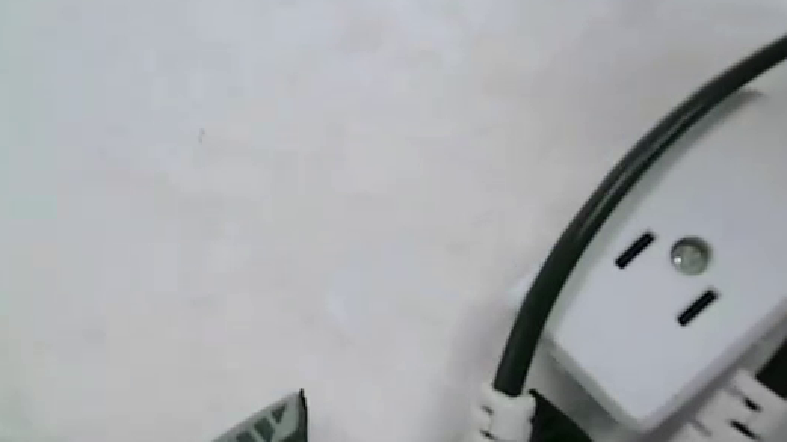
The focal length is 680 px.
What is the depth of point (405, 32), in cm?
13.7
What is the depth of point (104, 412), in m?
0.161
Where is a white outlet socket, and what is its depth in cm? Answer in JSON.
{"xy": [742, 186], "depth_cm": 10.6}
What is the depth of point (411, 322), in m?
0.137
